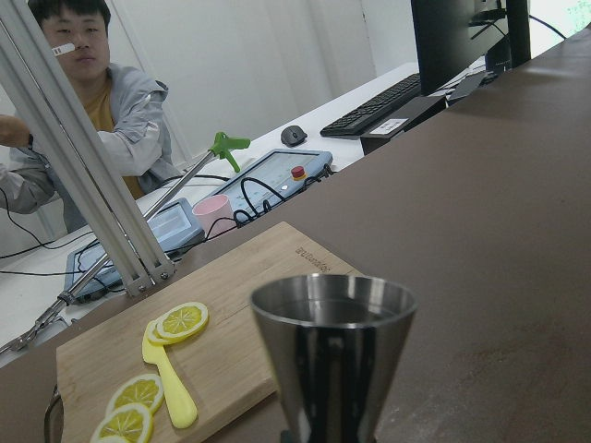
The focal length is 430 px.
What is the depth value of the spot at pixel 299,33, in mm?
It's roughly 2428 millimetres from the lens.
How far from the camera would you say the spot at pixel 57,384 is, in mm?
Somewhere near 458 millimetres.
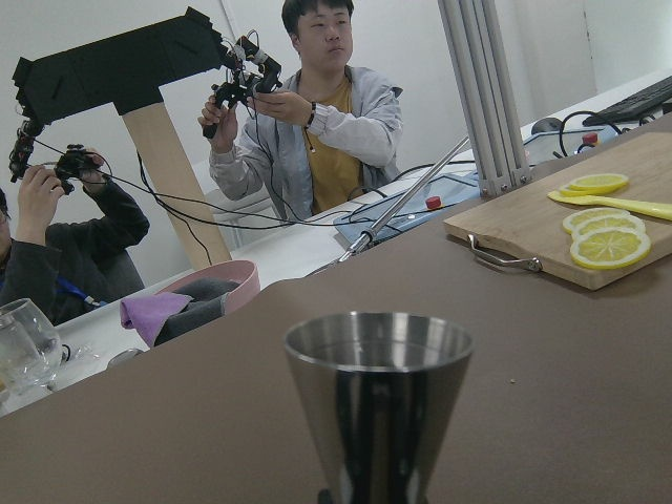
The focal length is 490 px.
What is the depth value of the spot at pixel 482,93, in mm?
It's roughly 617 millimetres from the lens.
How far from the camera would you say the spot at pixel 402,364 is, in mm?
Somewhere near 138 millimetres.
